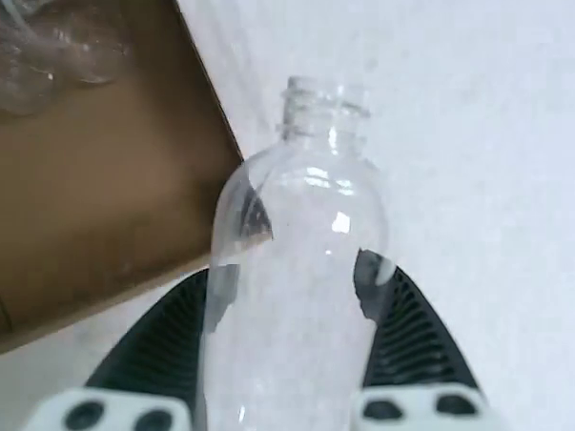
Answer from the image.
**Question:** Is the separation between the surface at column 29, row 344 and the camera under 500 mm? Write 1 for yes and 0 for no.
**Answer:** 1

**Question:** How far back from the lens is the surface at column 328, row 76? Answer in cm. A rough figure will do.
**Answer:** 24 cm or so.

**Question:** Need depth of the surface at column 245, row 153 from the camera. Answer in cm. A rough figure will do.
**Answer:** Somewhere near 24 cm.

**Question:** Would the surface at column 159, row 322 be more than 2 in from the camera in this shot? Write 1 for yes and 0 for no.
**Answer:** 1

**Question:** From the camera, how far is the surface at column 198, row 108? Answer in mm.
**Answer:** Approximately 234 mm.

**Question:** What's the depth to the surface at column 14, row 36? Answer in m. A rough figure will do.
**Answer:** Roughly 0.22 m.

